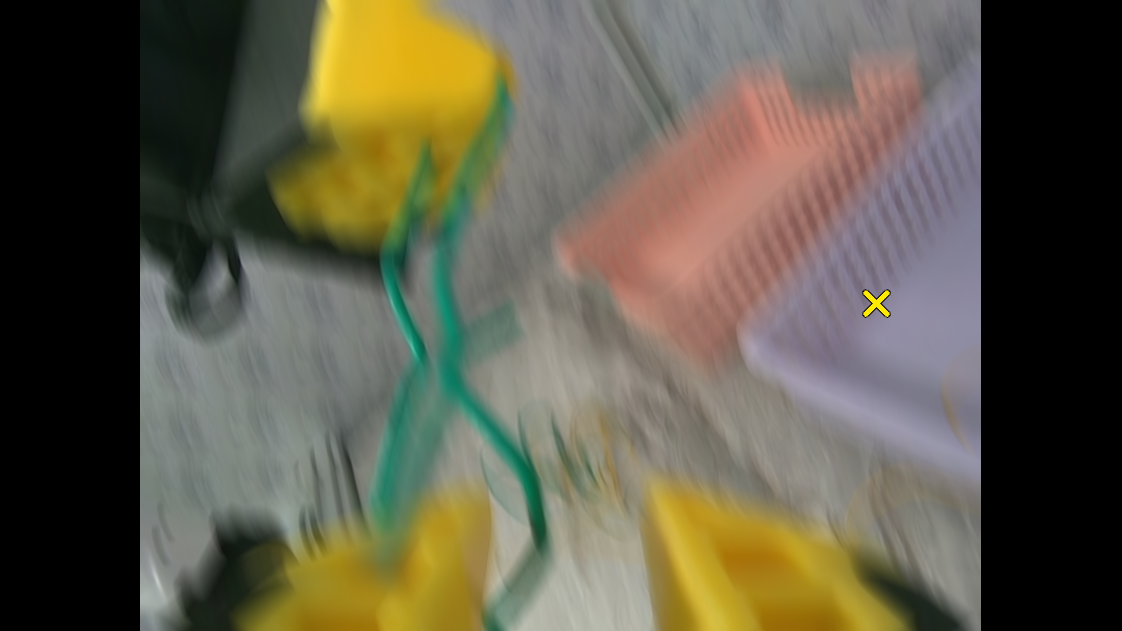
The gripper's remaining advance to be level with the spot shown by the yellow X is 26.1cm.
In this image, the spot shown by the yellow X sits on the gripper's right.
